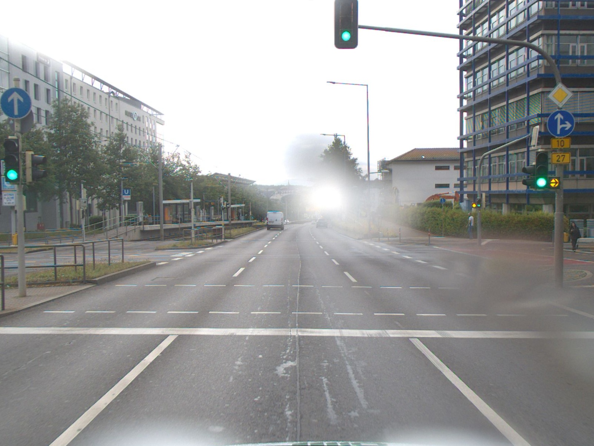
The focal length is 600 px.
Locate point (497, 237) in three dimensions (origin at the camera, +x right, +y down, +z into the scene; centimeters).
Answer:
(1328, 93, 3944)

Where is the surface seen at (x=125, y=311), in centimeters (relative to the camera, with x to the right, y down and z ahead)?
(-288, 142, 1015)

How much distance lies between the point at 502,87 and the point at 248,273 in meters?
38.7

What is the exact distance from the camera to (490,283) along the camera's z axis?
48.7 ft

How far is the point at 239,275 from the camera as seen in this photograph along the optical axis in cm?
1655

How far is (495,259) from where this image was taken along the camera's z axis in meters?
24.4

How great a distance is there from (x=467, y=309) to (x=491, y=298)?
1.85 metres

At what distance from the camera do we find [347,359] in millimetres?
6629

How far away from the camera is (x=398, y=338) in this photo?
7.97 meters

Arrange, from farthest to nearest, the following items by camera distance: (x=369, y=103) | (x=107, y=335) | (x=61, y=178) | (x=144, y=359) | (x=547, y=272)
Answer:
(x=61, y=178)
(x=369, y=103)
(x=547, y=272)
(x=107, y=335)
(x=144, y=359)

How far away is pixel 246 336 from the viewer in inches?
313

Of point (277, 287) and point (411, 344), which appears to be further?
point (277, 287)

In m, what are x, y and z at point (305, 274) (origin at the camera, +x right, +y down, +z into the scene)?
(0.25, 1.39, 17.16)

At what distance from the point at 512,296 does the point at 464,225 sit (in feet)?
107

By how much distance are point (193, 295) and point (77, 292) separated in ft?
8.40

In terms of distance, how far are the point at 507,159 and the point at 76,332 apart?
1706 inches

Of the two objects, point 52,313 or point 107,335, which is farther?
point 52,313

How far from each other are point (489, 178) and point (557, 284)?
38.0 m

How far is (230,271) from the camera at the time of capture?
17.8 m

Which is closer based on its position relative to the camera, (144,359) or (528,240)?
(144,359)

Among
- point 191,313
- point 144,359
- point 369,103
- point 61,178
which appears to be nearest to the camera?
point 144,359

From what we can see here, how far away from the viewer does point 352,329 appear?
28.0 feet

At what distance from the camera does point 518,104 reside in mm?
45602
